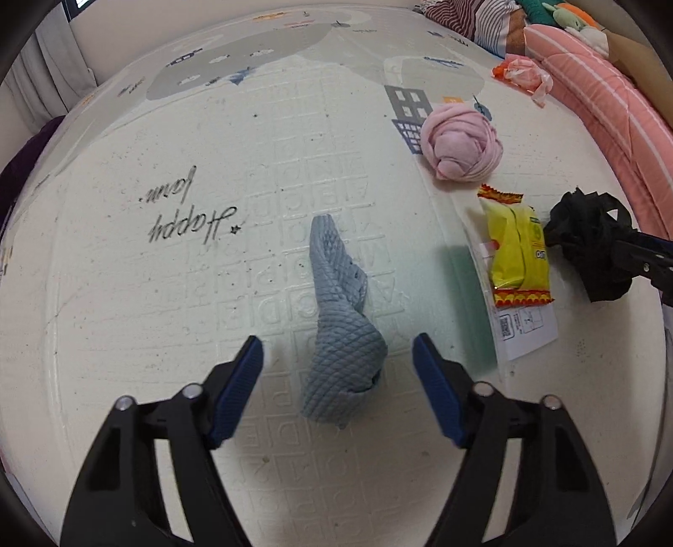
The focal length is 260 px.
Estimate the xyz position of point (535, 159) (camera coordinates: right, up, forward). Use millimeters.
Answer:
(220, 127, 205)

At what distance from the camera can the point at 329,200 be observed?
0.572 feet

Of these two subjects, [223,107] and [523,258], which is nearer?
[523,258]

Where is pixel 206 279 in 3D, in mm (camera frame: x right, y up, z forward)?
(-87, -4, 156)

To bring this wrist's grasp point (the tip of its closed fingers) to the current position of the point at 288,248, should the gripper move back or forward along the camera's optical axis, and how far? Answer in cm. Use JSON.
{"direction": "forward", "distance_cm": 3.2}

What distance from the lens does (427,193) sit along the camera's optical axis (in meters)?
0.177

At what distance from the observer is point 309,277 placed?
15.5 centimetres

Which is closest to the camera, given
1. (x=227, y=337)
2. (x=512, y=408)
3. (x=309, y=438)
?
(x=512, y=408)

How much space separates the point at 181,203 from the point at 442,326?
212mm

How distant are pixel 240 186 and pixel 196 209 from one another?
0.129 feet

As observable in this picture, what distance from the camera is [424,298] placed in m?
0.150

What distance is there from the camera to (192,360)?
0.448 feet

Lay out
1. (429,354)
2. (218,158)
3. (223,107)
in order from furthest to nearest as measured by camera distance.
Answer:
(223,107), (218,158), (429,354)

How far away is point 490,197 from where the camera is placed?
149 mm

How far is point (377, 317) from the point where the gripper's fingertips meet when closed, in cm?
3.0

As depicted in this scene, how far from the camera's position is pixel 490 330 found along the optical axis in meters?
0.142

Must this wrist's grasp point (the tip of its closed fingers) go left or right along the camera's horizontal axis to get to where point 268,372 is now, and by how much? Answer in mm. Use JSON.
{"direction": "left", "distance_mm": 39}

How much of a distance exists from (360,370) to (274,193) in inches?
5.28

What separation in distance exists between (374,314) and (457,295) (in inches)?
2.19

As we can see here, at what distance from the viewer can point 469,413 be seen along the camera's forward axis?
6.6cm

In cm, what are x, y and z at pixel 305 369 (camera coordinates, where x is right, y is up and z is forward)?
(-1.9, -5.3, 13.7)

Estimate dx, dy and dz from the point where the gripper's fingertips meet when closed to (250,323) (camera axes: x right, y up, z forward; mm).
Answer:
(-52, 5, 15)

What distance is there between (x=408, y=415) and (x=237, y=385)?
0.096m

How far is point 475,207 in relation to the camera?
0.175 meters

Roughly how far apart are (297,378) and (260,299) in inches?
2.04

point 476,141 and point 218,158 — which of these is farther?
point 218,158

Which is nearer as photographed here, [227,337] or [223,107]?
[227,337]
